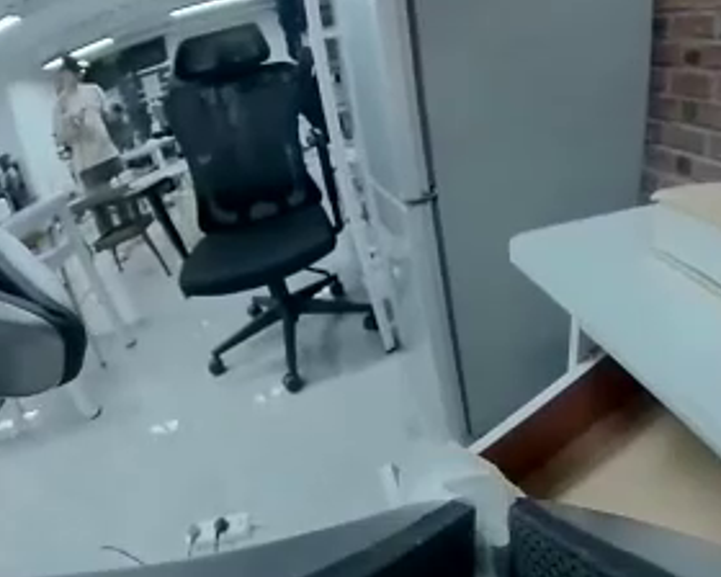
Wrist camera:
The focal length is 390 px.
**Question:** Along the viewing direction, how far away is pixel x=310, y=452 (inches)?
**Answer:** Approximately 44.9 in

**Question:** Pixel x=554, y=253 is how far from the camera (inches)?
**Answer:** Approximately 11.0 in

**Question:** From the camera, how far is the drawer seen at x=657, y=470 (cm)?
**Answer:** Approximately 29.2 cm

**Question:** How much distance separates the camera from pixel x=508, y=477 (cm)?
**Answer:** Approximately 38.8 cm

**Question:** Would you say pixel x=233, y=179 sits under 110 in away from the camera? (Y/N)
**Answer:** Y

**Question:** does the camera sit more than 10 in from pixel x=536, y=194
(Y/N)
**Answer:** Y

